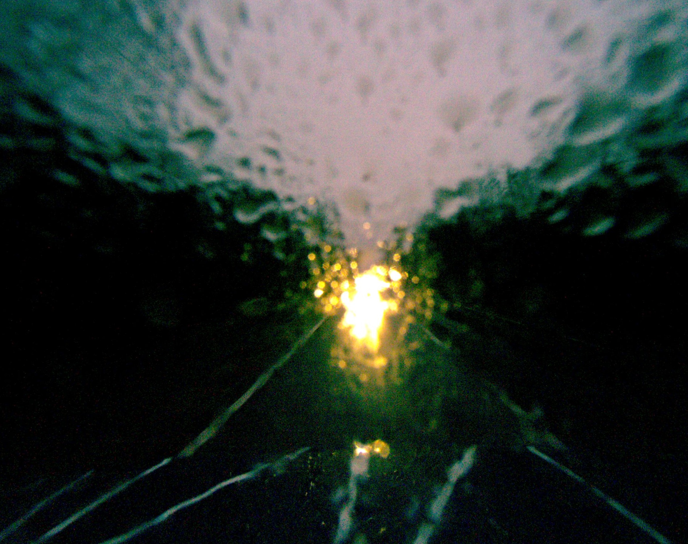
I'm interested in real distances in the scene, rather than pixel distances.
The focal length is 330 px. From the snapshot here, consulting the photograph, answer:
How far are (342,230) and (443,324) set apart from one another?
156ft

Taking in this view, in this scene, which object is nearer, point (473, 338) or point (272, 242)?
point (473, 338)

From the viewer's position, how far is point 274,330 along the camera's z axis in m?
12.0

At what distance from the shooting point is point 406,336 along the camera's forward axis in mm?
8938

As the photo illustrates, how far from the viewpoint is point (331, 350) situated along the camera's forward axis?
7.66 metres

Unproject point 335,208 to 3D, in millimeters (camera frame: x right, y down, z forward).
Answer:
(-1548, -11282, 59142)

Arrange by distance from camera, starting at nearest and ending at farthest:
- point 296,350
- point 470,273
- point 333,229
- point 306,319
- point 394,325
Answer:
point 296,350, point 394,325, point 306,319, point 470,273, point 333,229

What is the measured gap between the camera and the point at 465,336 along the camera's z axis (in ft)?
29.1

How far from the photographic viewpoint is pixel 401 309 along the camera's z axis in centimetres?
1657

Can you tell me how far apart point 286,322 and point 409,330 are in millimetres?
6550

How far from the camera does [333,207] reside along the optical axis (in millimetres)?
58761

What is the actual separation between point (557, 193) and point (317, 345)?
1560 inches

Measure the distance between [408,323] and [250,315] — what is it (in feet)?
31.4

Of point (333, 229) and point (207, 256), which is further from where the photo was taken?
point (333, 229)

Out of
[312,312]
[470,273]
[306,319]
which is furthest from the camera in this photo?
[470,273]

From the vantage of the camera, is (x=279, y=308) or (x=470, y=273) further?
(x=470, y=273)

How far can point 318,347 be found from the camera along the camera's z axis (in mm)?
8040

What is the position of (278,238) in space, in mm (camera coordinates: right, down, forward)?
(-6237, -3129, 31591)

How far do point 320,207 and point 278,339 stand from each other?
4742cm

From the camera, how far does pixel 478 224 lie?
1491 inches

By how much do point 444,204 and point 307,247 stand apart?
1136 inches

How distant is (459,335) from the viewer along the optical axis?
908cm

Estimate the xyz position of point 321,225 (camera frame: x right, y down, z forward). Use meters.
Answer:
(-3.95, -8.28, 58.54)
